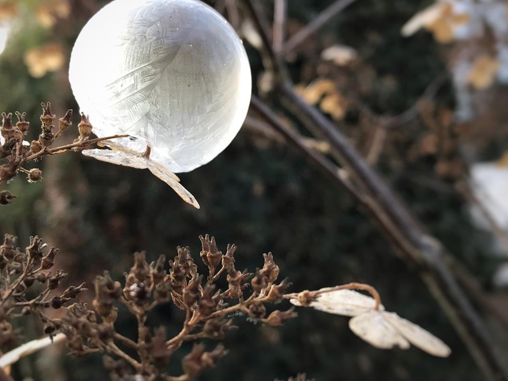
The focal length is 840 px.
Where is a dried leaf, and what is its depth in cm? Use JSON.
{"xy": [142, 164], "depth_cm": 17.3}
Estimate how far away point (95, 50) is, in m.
0.185
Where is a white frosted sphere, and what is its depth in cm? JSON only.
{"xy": [162, 77], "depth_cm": 18.2}
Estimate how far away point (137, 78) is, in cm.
18.2
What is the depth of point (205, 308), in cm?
16.7
